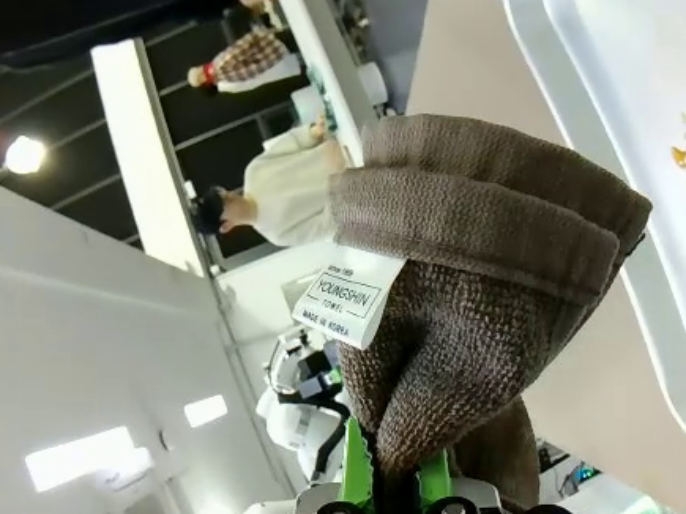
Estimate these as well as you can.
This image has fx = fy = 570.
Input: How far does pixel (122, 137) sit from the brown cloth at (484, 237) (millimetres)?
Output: 6414 mm
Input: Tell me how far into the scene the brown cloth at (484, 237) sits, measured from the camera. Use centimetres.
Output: 11 cm
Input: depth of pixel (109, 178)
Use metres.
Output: 5.79 m
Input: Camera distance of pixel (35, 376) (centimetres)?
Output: 254 cm
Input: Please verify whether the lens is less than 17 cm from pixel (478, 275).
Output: yes
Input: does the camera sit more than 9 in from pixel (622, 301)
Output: yes
